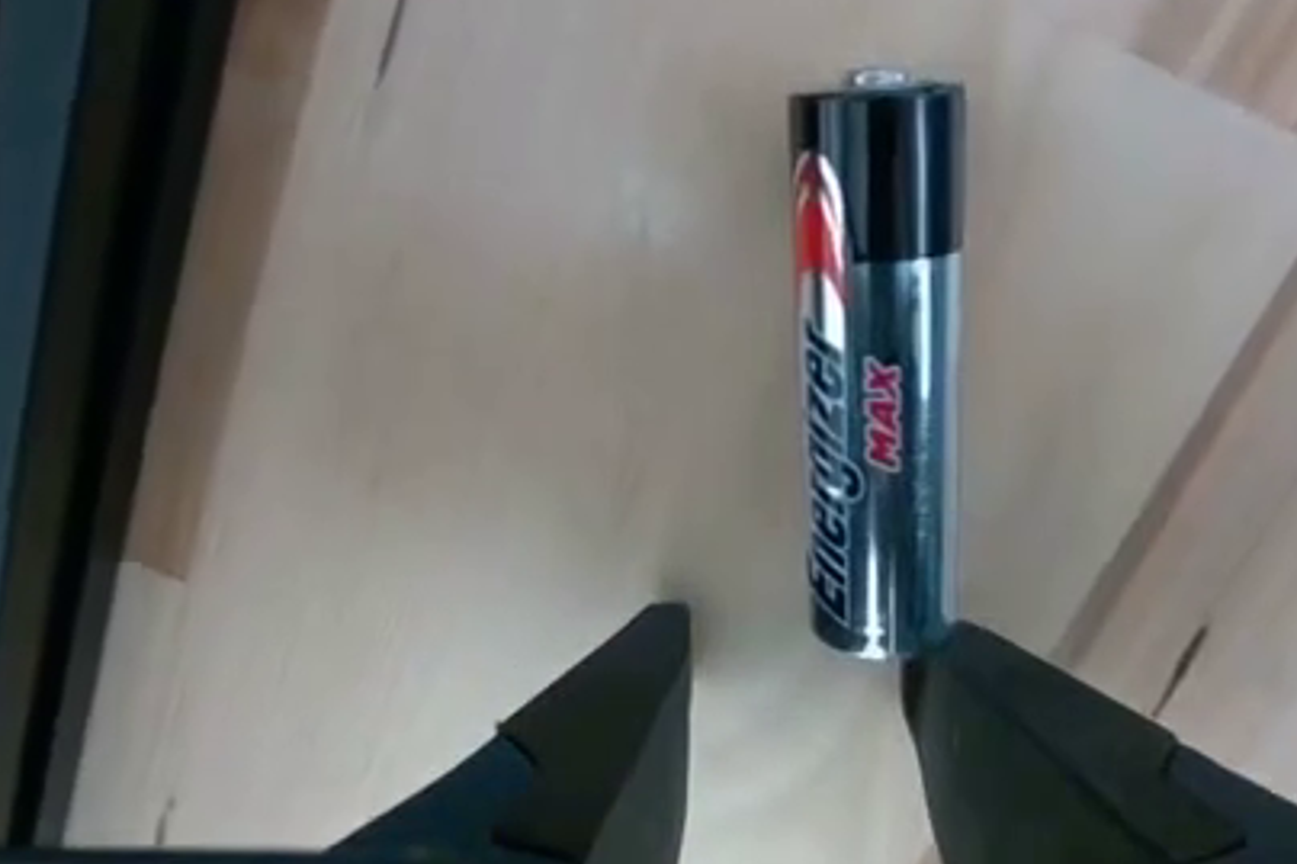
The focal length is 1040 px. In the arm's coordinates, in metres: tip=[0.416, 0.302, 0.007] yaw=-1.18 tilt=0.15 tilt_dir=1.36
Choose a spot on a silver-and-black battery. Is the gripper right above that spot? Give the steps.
Silver-and-black battery: pixel (874, 130)
Spot straight below the gripper: (811, 662)
Gap right in the picture: about 0.004 m
Gap up in the picture: about 0.052 m
Picture right, in the arm's axes = (cos(yaw), sin(yaw)) = (cos(-1.18), sin(-1.18)) = (0.381, -0.925)
Picture up, in the arm's axes = (-sin(yaw), cos(yaw)) = (0.925, 0.381)
Move = gap right * picture right + gap up * picture up = 0.004 * (0.381, -0.925) + 0.052 * (0.925, 0.381) = (0.050, 0.016) m
Goal = tip + move = (0.416, 0.302) + (0.050, 0.016) = (0.466, 0.318) m
Distance to move = sqrt(0.050^2 + 0.016^2) = 0.052 m
Lined up (within 0.02 m)? 0.052 >= 0.02, so no
